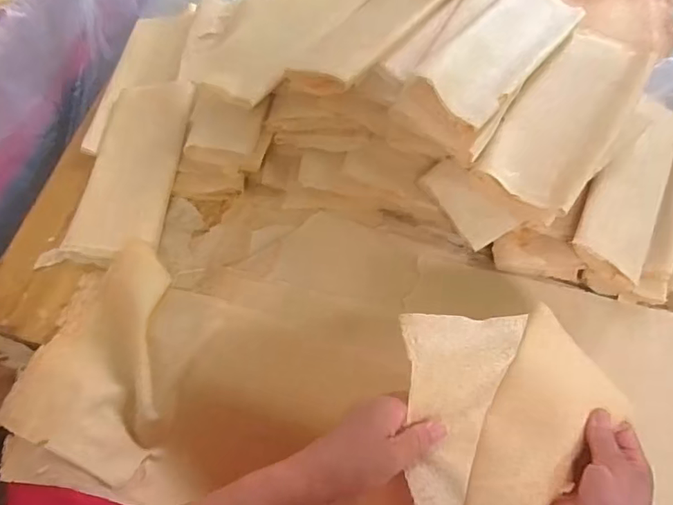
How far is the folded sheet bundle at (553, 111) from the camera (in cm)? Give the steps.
Edges: (615, 40), (515, 200)
Actual span ≈ 23.0 cm
Span in the image = √((615 - 515)² + (200 - 40)²) = 189 px
Focal length ≈ 500 px
Depth = focal length · actual span / span in the image = 500 · 23.0 / 189 = 60.8 cm
